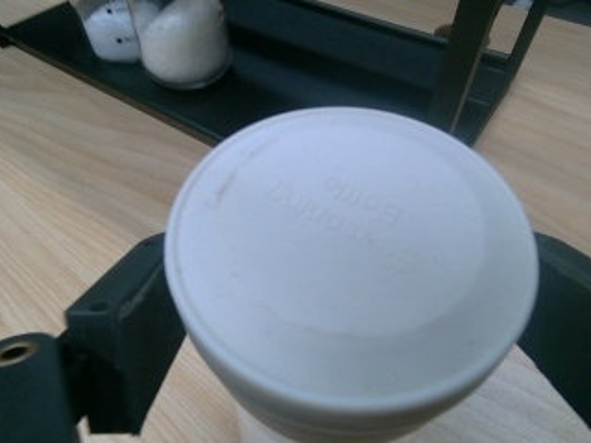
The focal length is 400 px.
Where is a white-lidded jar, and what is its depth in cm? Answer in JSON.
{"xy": [349, 259], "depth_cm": 6.7}
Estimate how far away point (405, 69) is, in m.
0.32
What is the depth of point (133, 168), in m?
0.26
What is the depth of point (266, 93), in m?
0.30
